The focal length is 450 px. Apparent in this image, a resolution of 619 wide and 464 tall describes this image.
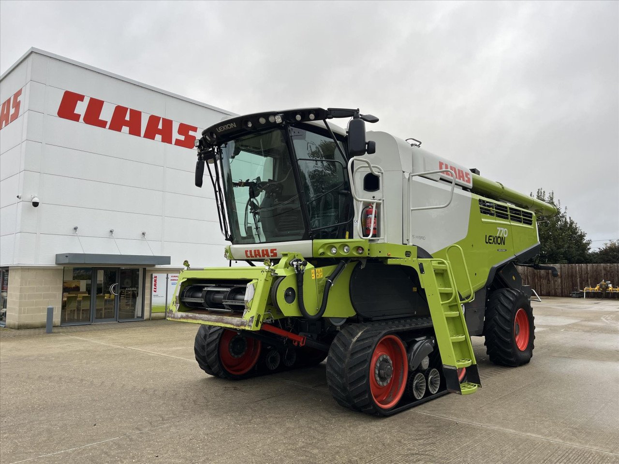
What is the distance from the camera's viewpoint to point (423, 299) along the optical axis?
6.03m

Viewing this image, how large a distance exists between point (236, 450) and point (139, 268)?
12.7m

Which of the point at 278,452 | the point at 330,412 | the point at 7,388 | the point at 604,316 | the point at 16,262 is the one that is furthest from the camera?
the point at 604,316

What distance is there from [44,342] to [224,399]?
737cm

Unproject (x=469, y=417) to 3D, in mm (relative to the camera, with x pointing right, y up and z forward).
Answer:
(1657, -1917, 4676)

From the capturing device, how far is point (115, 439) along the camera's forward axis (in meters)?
4.06

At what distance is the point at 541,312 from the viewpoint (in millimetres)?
16875

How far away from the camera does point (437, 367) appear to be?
554 centimetres

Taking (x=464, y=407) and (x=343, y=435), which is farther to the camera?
(x=464, y=407)

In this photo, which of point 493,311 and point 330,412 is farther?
point 493,311

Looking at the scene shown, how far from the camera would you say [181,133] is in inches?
643

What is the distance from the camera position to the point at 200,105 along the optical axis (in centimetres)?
1711

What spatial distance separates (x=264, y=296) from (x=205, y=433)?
1.36 meters

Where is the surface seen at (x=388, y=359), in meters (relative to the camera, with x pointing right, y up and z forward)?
(0.84, -1.37, 4.85)

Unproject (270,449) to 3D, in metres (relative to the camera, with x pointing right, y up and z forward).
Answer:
(-0.33, -1.82, 3.79)

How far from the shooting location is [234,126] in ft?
16.9

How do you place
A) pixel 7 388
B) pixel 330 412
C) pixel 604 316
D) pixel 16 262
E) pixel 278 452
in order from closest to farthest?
pixel 278 452 < pixel 330 412 < pixel 7 388 < pixel 16 262 < pixel 604 316

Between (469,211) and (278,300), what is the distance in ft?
12.2

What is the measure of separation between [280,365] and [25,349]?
6245 mm

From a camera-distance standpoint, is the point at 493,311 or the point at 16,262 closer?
the point at 493,311

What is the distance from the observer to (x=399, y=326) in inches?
203

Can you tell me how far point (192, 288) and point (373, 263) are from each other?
2.19 meters

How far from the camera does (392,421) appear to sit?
4.55 metres
